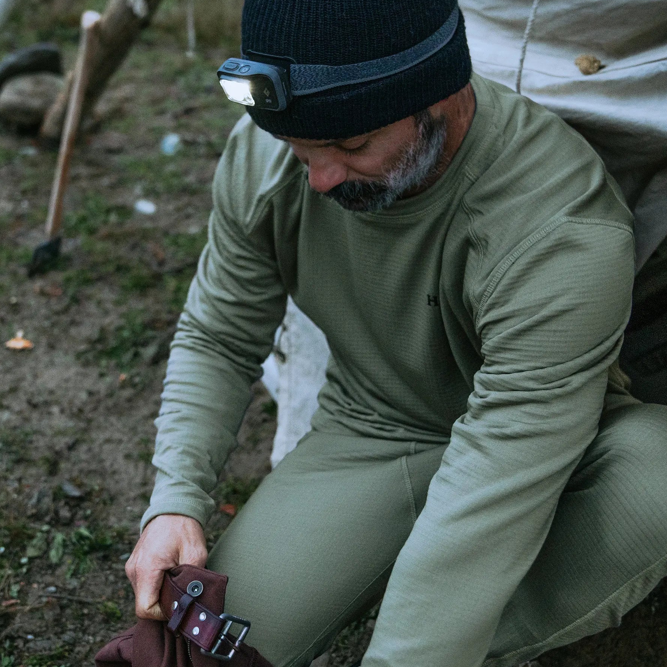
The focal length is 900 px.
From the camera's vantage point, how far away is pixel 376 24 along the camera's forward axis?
1577 mm

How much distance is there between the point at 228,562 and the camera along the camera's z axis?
2023mm

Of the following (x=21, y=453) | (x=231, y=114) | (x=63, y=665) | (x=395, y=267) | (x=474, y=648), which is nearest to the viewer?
(x=474, y=648)

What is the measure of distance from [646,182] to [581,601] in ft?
3.31

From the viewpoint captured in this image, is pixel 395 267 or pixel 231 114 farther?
pixel 231 114

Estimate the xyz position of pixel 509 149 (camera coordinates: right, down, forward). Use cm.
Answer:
(35, -37, 177)

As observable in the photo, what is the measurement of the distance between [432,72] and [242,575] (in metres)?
1.13

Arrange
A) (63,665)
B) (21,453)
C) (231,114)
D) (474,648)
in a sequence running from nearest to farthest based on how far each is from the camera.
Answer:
(474,648)
(63,665)
(21,453)
(231,114)

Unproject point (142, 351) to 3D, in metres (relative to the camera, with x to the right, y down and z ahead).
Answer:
(-0.74, 0.07, 3.56)

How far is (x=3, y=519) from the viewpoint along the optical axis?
282 centimetres

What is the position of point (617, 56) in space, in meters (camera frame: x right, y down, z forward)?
(0.69, -0.68, 2.15)

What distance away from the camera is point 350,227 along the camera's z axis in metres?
1.95

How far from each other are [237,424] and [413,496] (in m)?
0.46

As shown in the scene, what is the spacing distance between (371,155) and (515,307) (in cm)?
41

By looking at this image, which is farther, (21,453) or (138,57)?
(138,57)

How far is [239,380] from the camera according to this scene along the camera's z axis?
2.21 meters

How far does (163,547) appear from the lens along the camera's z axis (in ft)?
6.22

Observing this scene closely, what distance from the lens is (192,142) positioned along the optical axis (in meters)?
4.86

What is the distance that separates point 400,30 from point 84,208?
3083 millimetres

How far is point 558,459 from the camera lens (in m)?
1.61

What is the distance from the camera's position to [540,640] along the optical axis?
1.79 meters

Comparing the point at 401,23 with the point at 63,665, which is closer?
the point at 401,23

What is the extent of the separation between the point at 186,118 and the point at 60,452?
8.32 ft
